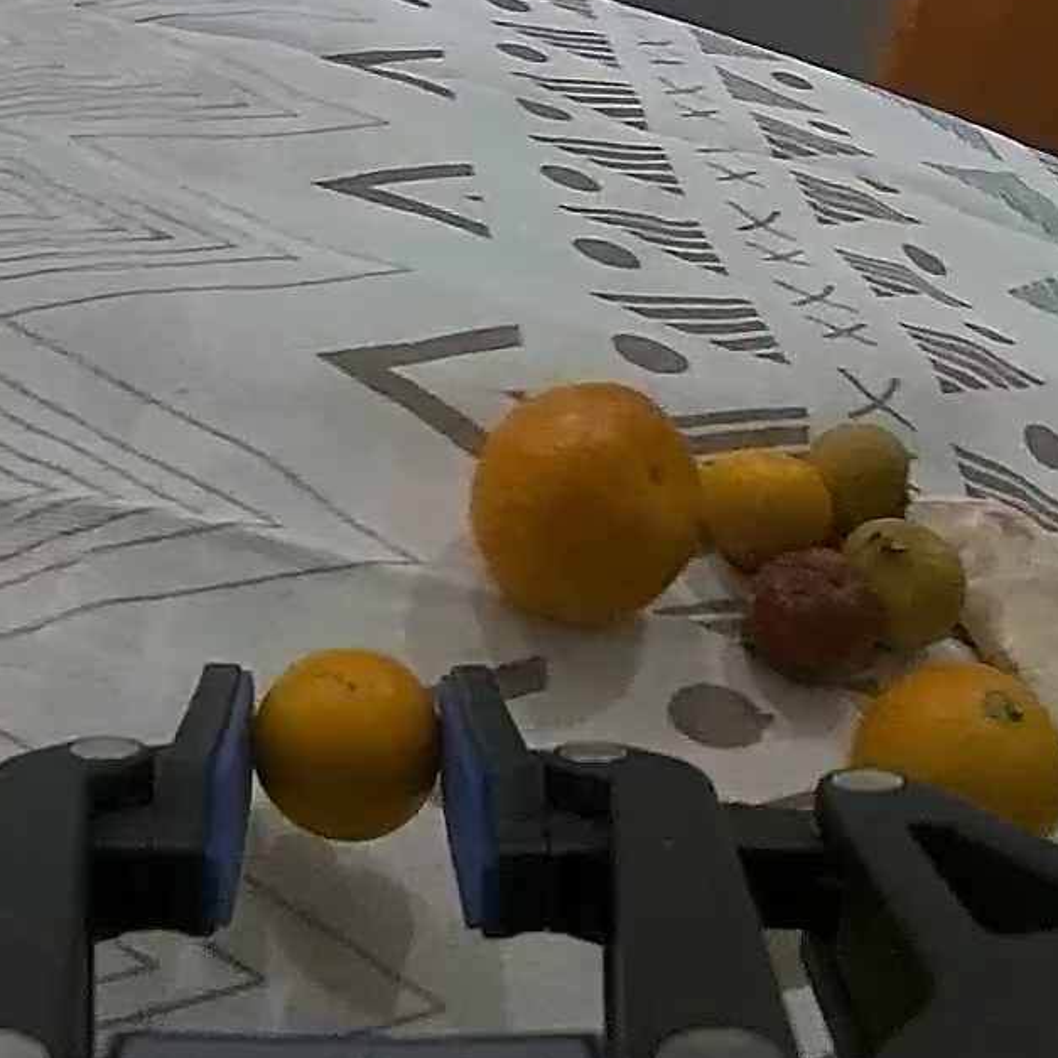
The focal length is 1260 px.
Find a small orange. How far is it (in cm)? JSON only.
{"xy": [348, 744], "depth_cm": 13.5}
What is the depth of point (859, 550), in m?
0.23
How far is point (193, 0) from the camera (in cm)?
39.9
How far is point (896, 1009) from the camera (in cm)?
7.0
